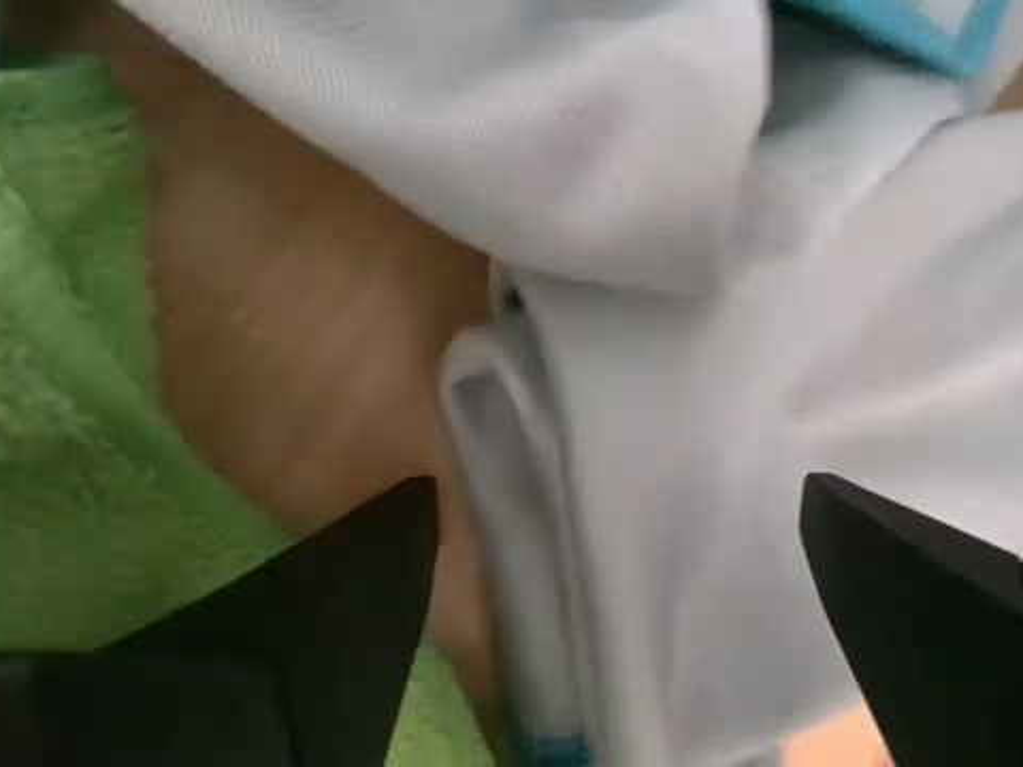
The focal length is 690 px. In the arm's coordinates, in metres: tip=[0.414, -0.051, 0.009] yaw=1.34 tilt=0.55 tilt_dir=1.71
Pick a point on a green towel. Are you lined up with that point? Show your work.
Green towel: at (101, 531)
Going straight down, the gripper lands at: (623, 510)
Offset right in the picture ≈ -0.070 m
Offset up in the picture ≈ 0.007 m, after correcting for the viewing angle (in raw pixels, the point is below the landing spot)
Picture right, in the arm's axes = (cos(yaw), sin(yaw)) = (cos(1.34), sin(1.34)) = (0.229, 0.973)
Picture up, in the arm's axes = (-sin(yaw), cos(yaw)) = (-0.973, 0.229)
Move = offset right × picture right + offset up × picture up = -0.070 × (0.229, 0.973) + 0.007 × (-0.973, 0.229) = (-0.023, -0.067) m
Goal = tip + move = (0.414, -0.051) + (-0.023, -0.067) = (0.391, -0.118) m
Length of the move = √((-0.023)² + (-0.067)²) = 0.071 m
Lined up (within 0.02 m)? 0.071 ≥ 0.02, so no
